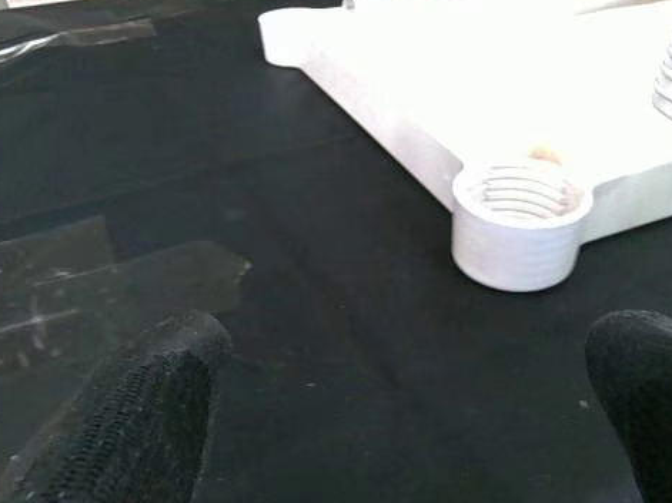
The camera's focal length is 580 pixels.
depth to the spot at (391,99): 0.337 m
Distance (the spot at (337,32), the spot at (191,376)): 0.400 m
depth reading for the spot at (191,376): 0.083 m
the spot at (550,235) ↔ the spot at (63,69) distance: 0.457 m
